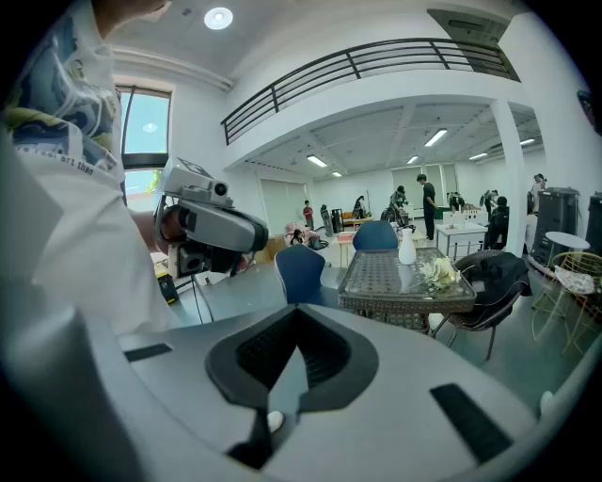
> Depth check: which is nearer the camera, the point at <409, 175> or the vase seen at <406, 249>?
The vase seen at <406, 249> is the nearer one.
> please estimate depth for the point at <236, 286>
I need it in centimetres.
I'd estimate 234.0cm.
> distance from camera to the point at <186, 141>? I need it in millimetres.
I'd estimate 2076mm.
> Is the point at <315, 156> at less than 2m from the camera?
nope
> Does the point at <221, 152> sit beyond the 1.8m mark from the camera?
yep
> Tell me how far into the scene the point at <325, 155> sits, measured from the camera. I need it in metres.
Its depth is about 3.987m.
